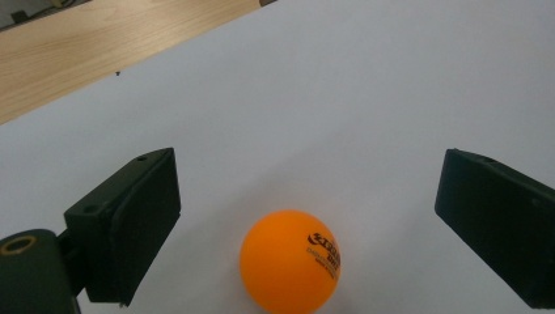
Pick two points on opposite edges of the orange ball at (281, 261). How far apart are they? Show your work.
True size ≈ 3.7 cm
Endpoints: (240, 261), (339, 261)
Apparent size = 339 - 240 = 99 px
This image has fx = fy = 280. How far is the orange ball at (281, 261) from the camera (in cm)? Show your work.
Depth = focal length × true size / apparent size = 280 × 3.7 / 99 = 10.5 cm
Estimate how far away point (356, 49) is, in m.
0.19
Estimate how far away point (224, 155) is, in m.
0.15
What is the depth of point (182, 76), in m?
0.17
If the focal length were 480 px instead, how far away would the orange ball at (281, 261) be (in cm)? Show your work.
Depth = focal length × true size / apparent size = 480 × 3.7 / 99 = 17.9 cm
